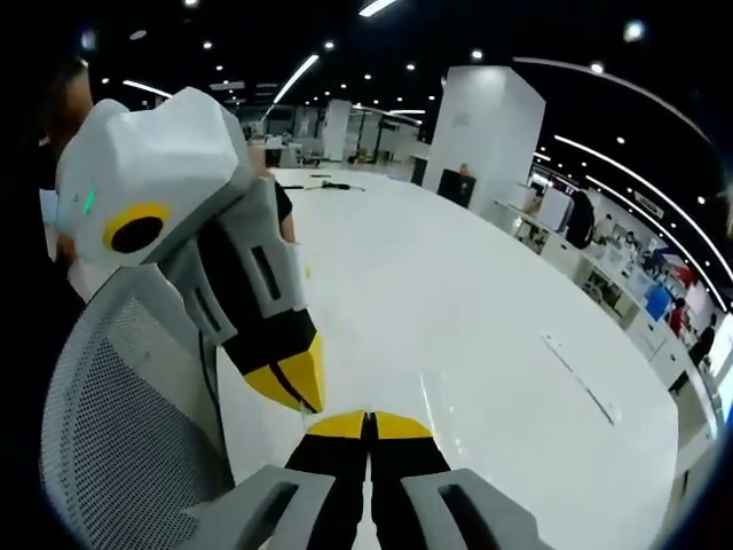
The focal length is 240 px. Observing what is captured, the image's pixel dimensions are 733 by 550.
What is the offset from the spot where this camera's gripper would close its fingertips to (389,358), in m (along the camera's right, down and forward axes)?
(0.022, 0.032, 0.199)

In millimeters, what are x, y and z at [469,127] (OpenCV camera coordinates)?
(1042, -1691, 1868)

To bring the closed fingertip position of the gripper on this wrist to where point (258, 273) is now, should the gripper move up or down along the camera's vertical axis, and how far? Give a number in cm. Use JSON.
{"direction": "up", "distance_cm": 6.6}

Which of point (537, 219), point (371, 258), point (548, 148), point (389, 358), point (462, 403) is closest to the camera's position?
point (462, 403)

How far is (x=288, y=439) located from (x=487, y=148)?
258.4cm

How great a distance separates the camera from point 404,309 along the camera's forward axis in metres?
0.42

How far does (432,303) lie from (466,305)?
8.0 cm

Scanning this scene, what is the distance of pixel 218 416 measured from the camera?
225 mm

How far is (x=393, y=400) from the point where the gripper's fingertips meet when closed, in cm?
16.4

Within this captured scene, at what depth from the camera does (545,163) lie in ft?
10.96

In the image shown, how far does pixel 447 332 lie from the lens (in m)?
0.39

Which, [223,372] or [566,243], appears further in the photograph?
[566,243]

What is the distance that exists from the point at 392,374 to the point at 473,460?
156 millimetres

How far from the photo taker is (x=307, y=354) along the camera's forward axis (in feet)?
0.41

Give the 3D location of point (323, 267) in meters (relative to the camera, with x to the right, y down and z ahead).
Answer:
(-0.086, -0.054, 0.482)

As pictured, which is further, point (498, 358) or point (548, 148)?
point (548, 148)

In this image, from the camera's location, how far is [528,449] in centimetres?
22.1

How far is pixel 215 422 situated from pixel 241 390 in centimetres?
5.6

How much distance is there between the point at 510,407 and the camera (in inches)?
10.98

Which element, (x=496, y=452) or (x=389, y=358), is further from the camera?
(x=389, y=358)

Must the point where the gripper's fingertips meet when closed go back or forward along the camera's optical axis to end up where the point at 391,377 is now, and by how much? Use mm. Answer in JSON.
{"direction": "forward", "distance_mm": 174}

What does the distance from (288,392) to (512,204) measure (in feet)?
8.37

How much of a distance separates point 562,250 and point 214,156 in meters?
2.28

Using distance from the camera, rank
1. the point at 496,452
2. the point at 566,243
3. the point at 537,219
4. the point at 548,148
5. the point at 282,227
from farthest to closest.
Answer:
the point at 548,148 > the point at 537,219 > the point at 566,243 > the point at 496,452 > the point at 282,227

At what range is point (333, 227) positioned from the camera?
66.1cm

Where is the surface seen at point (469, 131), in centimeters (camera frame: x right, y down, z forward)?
(104.3, -165.7, 188.8)

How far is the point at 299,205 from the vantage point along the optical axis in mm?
774
